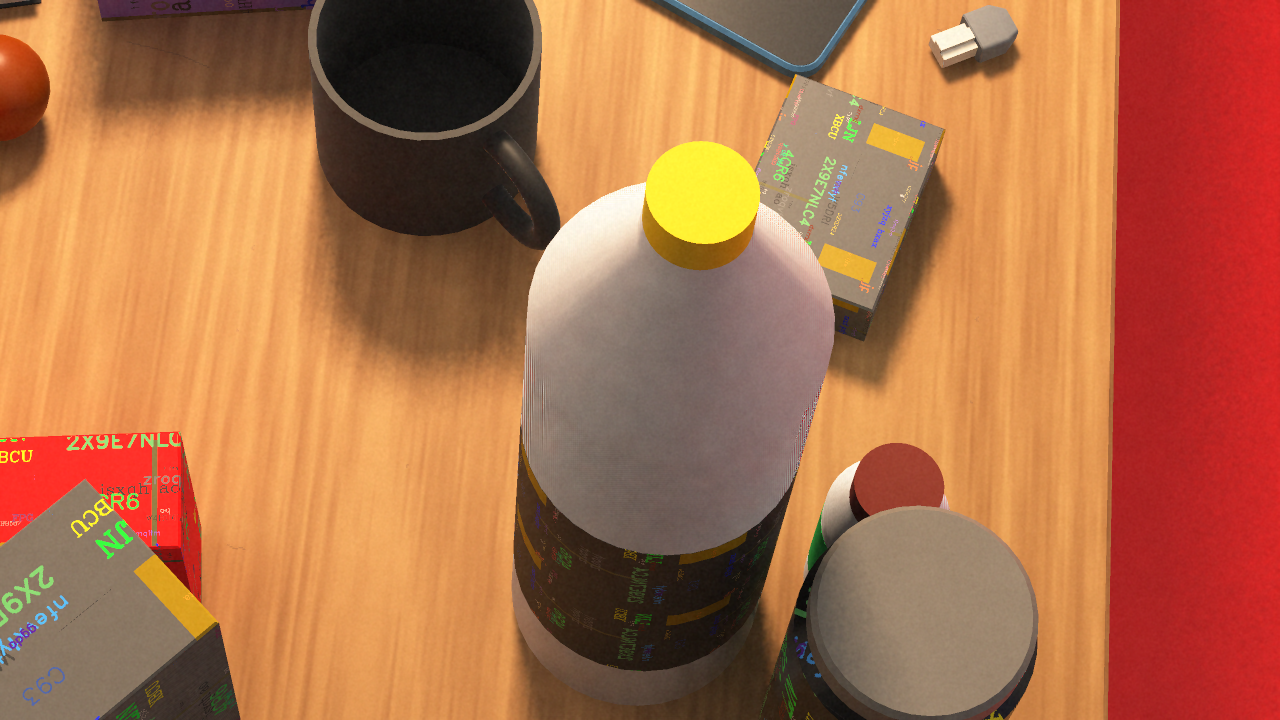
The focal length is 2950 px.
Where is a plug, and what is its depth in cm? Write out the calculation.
Pixel: (975, 37)
Endpoints: (933, 53), (1013, 22)
Span in pixels = √((1013 - 933)² + (53 - 22)²) = 86 px
True span ≈ 3.5 cm
Depth = focal length · true span / span in pixels = 2950 · 3.5 / 86 = 120.1 cm
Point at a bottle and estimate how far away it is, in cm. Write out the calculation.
Pixel: (662, 426)
Endpoints: (521, 414), (808, 431)
Span in pixels = √((808 - 521)² + (431 - 414)²) = 288 px
True span ≈ 8.6 cm
Depth = focal length · true span / span in pixels = 2950 · 8.6 / 288 = 88.1 cm
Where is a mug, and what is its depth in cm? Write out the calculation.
Pixel: (431, 92)
Endpoints: (315, 125), (537, 125)
Span in pixels = 537 - 315 = 222 px
True span ≈ 8.0 cm
Depth = focal length · true span / span in pixels = 2950 · 8.0 / 222 = 106.3 cm
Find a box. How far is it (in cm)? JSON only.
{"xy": [847, 188], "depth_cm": 109.3}
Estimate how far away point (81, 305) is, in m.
1.085
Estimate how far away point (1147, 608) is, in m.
1.719
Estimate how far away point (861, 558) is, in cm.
90.5
